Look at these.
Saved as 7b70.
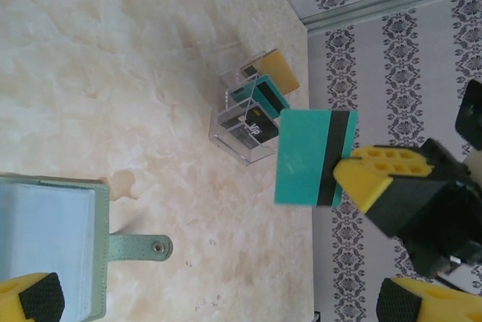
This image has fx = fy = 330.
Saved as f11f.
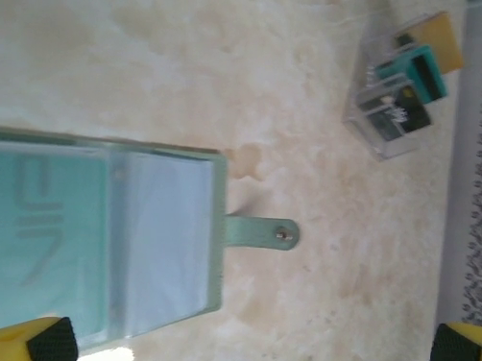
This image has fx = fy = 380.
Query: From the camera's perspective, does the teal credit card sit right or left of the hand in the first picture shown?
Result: right
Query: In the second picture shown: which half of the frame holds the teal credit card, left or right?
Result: left
